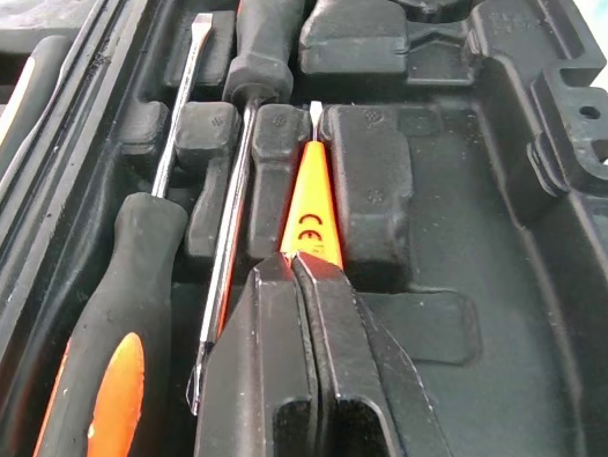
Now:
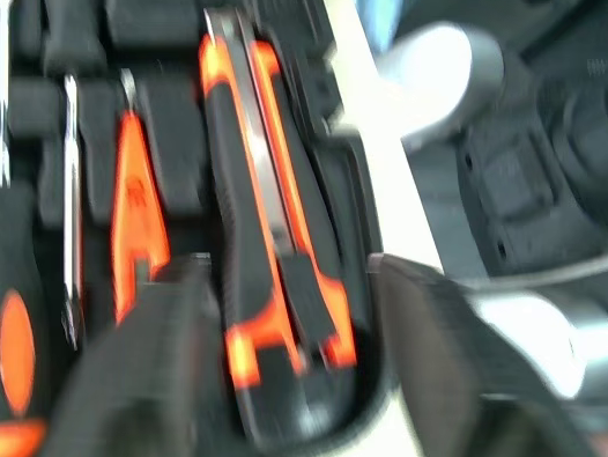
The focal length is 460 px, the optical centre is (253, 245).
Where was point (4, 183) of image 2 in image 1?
[154, 201]
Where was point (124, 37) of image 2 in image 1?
[315, 62]
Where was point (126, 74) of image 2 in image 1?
[316, 103]
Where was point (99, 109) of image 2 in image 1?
[278, 131]
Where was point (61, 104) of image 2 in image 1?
[236, 129]
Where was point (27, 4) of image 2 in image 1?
[220, 43]
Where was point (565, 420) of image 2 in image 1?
on the gripper
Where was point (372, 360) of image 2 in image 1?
out of view
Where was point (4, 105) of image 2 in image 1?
[174, 124]
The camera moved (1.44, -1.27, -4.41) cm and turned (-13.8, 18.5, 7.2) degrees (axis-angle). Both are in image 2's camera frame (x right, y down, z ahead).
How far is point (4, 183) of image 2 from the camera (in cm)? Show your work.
Match in image 1: (154, 201)
Lens distortion: small
Without the rotation = (154, 201) rotated by (13.8, -18.5, -7.2) degrees = (-45, 95)
Disparity in y = 95 - 183 = -88 px
Pixels from centre = 95 - 245 = -150 px
Depth = (focal length × move down - pixels from centre × move ahead) / disparity = (460 × (-1.27) - (-150) × (-4.41)) / (-88) = (-584.2 - 661.5) / (-88) = -1245.7 / (-88) = 14.2 cm
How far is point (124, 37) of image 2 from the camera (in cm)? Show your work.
Match in image 1: (315, 62)
Lens distortion: small
Without the rotation = (315, 62) rotated by (13.8, -18.5, -7.2) degrees = (127, -86)
Disparity in y = -86 - 37 = -123 px
Pixels from centre = -86 - 245 = -331 px
Depth = (focal length × move down - pixels from centre × move ahead) / disparity = (460 × (-1.27) - (-331) × (-4.41)) / (-123) = (-584.2 - 1459.71) / (-123) = -2043.91 / (-123) = 16.6 cm
